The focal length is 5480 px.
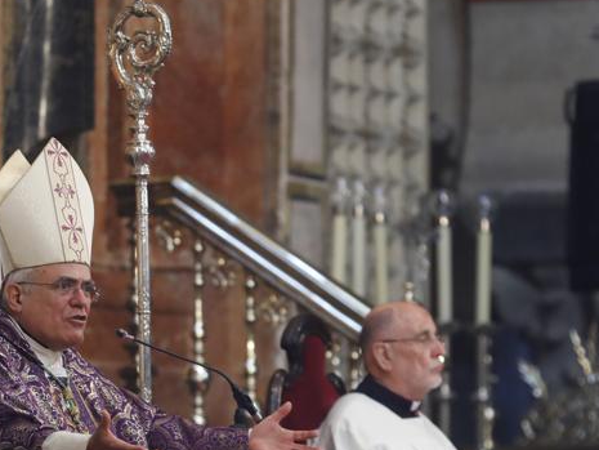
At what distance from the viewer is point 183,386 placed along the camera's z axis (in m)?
21.3

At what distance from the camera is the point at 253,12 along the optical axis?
22573mm

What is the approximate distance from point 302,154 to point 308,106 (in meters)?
0.35

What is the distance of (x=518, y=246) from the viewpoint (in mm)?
27531

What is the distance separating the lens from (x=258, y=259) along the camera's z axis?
58.8 feet

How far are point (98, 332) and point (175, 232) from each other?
276 centimetres

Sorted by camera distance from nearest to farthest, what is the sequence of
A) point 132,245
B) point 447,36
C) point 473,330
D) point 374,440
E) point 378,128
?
point 374,440, point 132,245, point 473,330, point 378,128, point 447,36

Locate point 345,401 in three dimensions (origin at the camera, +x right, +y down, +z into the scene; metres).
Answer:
(0.12, 0.46, 14.42)

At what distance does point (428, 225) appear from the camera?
23.3 meters

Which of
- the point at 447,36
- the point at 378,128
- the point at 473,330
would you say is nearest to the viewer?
the point at 473,330

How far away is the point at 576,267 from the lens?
24.2 metres

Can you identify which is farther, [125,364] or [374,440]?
[125,364]

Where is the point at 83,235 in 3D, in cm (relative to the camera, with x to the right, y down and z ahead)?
(-55, 3, 1397)

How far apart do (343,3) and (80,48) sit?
11.2ft

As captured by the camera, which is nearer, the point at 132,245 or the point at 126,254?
the point at 132,245

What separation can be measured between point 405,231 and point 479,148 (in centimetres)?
457

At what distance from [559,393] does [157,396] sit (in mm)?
2708

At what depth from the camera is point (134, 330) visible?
18139 mm

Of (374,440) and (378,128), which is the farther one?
(378,128)

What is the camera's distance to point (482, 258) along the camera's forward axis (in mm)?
21256

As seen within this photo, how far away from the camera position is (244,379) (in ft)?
60.9

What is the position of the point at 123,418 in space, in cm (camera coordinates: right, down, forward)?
(-44, 48, 1370)

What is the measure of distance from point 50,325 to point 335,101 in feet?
34.7
